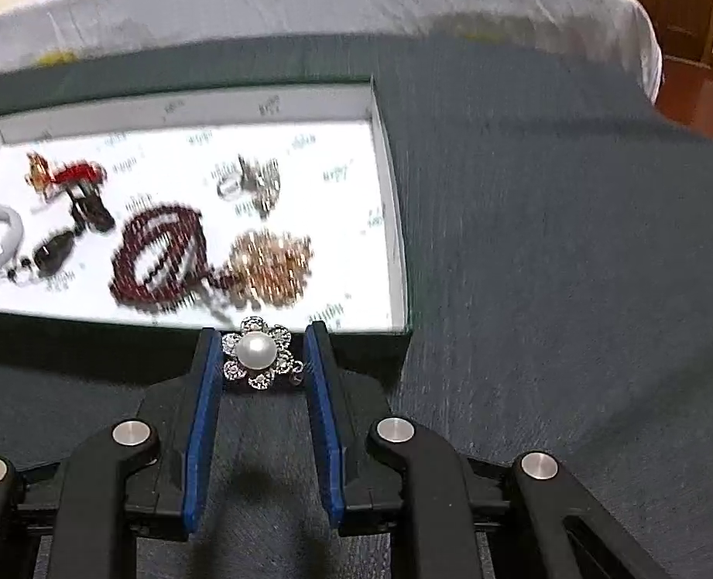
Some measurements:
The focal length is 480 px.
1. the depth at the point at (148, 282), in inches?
Depth: 8.8 in.
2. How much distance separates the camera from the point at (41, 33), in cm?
About 48.7 cm.
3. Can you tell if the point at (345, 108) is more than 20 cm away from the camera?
yes
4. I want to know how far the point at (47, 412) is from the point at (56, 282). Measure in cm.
That's roughly 8.3 cm.
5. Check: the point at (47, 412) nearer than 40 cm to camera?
yes
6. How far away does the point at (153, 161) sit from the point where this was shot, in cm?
Close to 29.9 cm.
